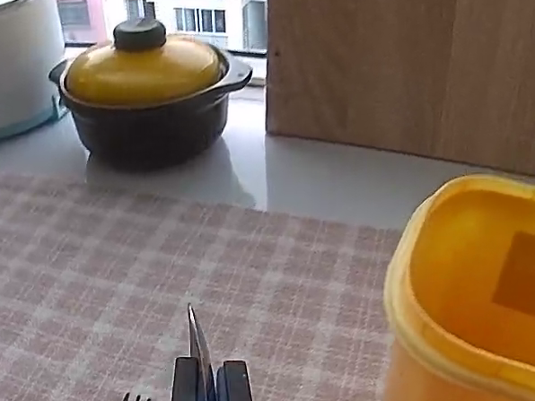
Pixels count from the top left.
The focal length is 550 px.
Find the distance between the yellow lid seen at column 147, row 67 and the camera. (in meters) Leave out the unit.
0.478

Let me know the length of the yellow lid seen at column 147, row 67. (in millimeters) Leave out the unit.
147

